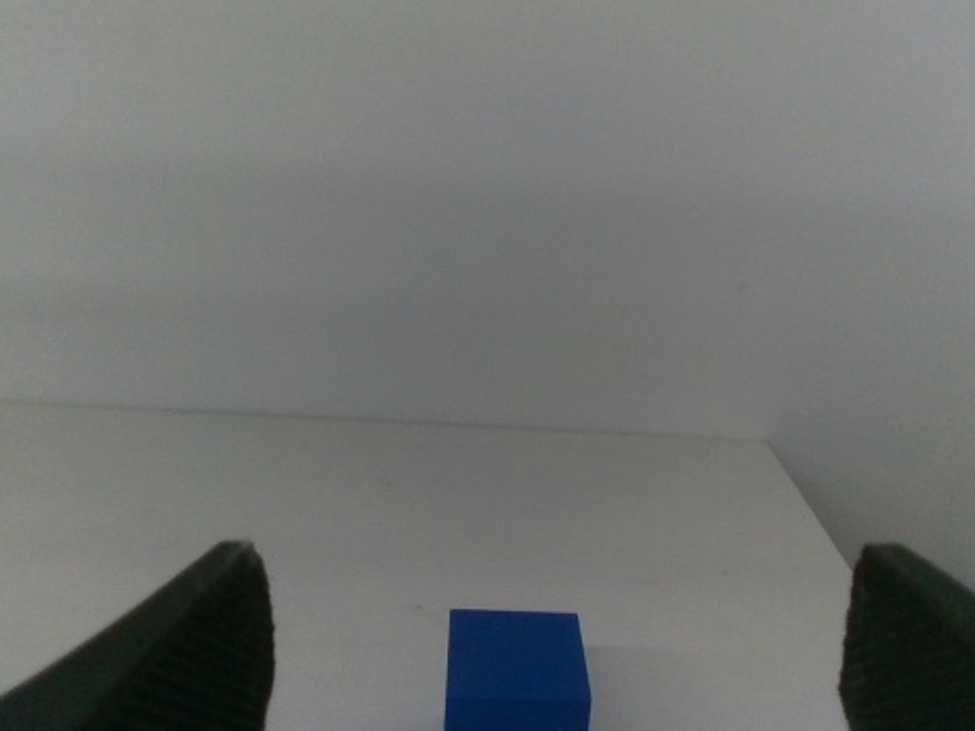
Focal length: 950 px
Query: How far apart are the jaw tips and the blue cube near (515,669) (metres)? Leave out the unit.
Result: 0.235
